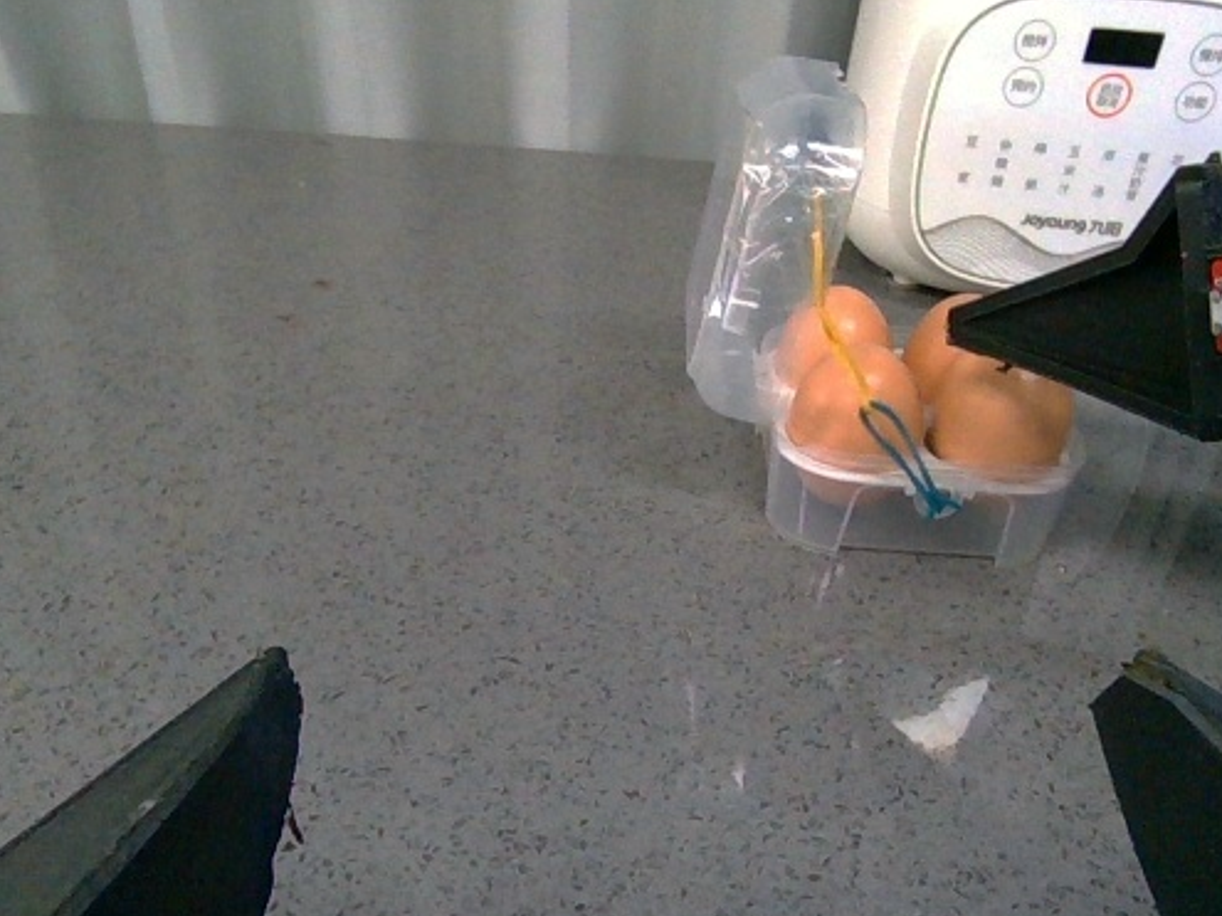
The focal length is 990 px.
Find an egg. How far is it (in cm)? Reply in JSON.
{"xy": [998, 420], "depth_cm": 30.6}
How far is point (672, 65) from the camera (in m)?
0.717
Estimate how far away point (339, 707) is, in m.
0.258
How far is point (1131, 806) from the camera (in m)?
0.096
